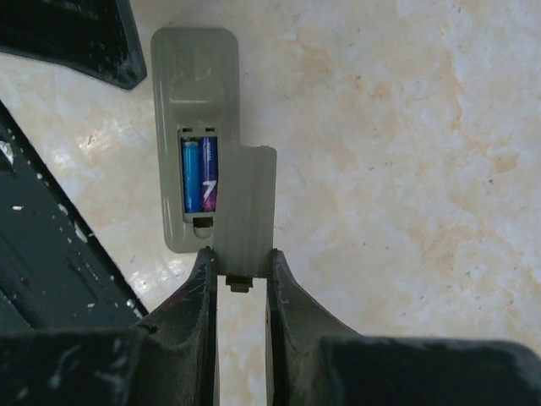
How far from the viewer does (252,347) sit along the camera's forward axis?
27.1cm

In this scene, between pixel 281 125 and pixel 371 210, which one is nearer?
pixel 281 125

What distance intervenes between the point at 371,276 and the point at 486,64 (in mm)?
166

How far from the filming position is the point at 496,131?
0.265 metres

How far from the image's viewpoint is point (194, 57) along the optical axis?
0.200m

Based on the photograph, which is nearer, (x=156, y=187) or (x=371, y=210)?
(x=156, y=187)

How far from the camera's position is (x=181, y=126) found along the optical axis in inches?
8.08

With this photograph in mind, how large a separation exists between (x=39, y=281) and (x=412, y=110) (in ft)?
0.890

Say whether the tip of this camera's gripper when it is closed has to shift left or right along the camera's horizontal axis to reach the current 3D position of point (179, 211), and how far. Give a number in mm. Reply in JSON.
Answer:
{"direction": "left", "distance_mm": 45}

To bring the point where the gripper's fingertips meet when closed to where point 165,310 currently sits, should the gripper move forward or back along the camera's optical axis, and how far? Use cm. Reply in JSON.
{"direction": "back", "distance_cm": 6.6}

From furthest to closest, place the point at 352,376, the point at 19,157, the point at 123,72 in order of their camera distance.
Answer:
the point at 19,157, the point at 123,72, the point at 352,376

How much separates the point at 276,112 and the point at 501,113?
0.532 feet

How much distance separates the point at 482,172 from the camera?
27.1 centimetres

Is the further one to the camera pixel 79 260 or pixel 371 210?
pixel 371 210

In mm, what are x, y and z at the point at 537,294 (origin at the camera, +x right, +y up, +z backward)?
(221, -76, -307)

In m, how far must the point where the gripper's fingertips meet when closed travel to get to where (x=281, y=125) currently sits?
0.114

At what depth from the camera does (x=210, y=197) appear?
21.8cm

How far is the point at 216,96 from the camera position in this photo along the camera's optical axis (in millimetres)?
206

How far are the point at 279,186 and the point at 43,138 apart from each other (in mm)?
148

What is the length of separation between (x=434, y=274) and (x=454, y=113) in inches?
4.72

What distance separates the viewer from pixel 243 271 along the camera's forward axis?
0.137 metres

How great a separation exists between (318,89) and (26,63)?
0.173 metres

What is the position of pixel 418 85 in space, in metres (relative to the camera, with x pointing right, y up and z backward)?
(0.098, 0.078, -0.247)

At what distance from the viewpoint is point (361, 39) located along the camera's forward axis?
0.764ft

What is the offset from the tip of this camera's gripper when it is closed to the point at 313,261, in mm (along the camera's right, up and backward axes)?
(40, -21, -115)

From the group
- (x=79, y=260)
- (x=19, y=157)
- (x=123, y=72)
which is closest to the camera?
(x=123, y=72)

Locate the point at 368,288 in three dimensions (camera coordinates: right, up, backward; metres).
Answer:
(0.073, -0.064, -0.277)
